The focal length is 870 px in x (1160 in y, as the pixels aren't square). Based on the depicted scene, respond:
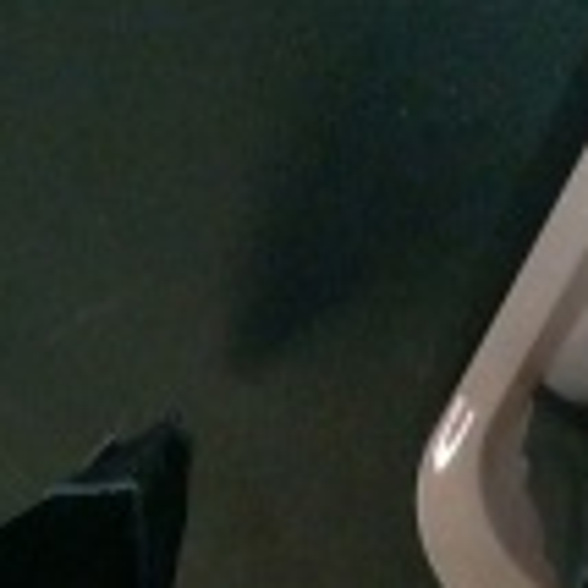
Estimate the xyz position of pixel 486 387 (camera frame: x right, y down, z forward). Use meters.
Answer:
(0.032, 0.012, 0.142)

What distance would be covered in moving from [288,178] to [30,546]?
7.1cm

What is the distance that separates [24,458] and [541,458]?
0.354ft

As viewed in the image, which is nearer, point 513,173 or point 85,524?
point 85,524

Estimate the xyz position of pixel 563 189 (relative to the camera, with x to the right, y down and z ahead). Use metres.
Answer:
(0.043, -0.013, 0.138)

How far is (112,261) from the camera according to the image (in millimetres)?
168

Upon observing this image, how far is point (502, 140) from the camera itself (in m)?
0.140

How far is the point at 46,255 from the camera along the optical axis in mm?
172

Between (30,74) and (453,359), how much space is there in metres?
0.088

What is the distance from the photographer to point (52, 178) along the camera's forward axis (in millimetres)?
168

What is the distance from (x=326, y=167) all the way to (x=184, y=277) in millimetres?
33

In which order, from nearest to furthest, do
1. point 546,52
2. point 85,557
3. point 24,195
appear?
point 85,557
point 546,52
point 24,195

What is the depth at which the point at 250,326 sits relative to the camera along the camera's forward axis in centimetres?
16.1

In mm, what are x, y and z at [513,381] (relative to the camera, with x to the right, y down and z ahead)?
(36, 11, 141)

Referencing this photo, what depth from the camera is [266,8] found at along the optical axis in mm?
147

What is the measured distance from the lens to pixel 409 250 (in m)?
0.148

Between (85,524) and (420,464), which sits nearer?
(85,524)

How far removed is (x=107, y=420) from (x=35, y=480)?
23 mm

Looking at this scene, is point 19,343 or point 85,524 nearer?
point 85,524

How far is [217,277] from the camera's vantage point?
0.161m

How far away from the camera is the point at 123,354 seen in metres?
0.172

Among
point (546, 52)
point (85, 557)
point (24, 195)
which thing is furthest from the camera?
point (24, 195)
